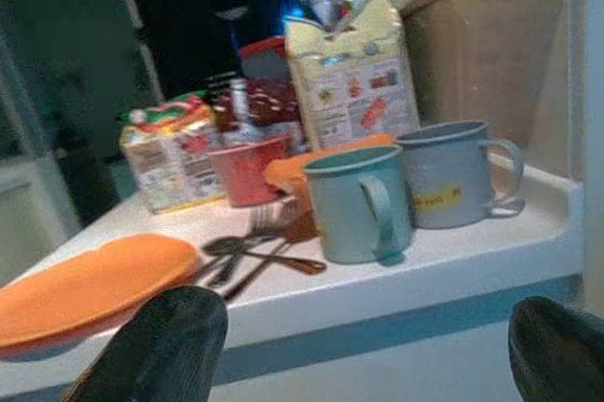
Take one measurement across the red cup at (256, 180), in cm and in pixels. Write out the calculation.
True span ≈ 8.1 cm
Edges: (248, 143), (261, 202)
Span in pixels = sqrt((261 - 248)^2 + (202 - 143)^2) = 60 px
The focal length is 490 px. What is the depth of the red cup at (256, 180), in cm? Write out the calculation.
Distance = focal length * true span / span in pixels = 490 * 8.1 / 60 = 66.2 cm
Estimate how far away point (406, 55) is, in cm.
64.6
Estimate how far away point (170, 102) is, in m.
0.838
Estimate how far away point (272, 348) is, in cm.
40.8
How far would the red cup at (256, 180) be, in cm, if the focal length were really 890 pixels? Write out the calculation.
Distance = focal length * true span / span in pixels = 890 * 8.1 / 60 = 120.2 cm
